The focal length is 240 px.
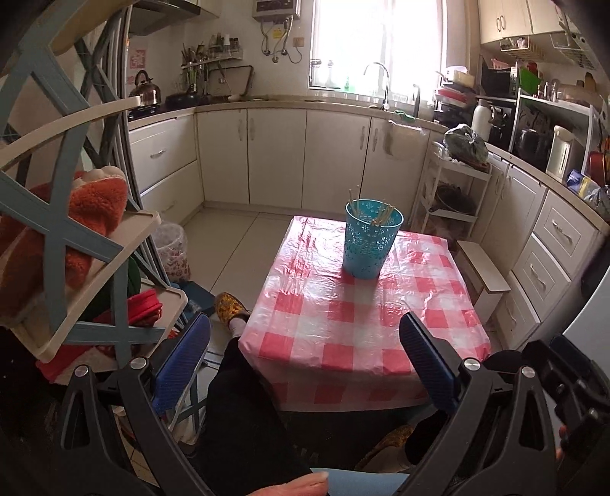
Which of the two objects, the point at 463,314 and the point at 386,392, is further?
the point at 463,314

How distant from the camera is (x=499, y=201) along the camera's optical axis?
36.55 inches

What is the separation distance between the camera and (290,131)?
1283mm

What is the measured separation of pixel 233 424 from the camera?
0.958 ft

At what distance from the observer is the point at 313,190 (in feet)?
4.90

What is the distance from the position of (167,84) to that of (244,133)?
3.468ft

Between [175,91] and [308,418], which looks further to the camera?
[175,91]

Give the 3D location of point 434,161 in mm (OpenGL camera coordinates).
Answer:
(716, 471, -1077)

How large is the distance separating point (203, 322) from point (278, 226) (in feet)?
4.76

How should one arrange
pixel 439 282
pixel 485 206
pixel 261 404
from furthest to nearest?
pixel 485 206 > pixel 439 282 > pixel 261 404

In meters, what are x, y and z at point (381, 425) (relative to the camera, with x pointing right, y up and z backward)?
(0.260, -0.592, -0.585)

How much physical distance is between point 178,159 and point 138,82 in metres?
0.64

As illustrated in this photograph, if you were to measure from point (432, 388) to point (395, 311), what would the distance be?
1.445 ft

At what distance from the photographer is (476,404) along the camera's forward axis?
0.148ft

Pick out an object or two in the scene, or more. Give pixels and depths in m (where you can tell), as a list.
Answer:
- red-and-white checked plastic cover [343,324]: 0.446 m
- patterned bin [174,252]: 0.933 m
- turquoise perforated holder [369,239]: 0.485 m
- orange plush toy [88,225]

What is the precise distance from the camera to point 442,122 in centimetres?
133.2

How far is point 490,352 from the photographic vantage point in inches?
13.38

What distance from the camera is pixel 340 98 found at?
5.125 ft
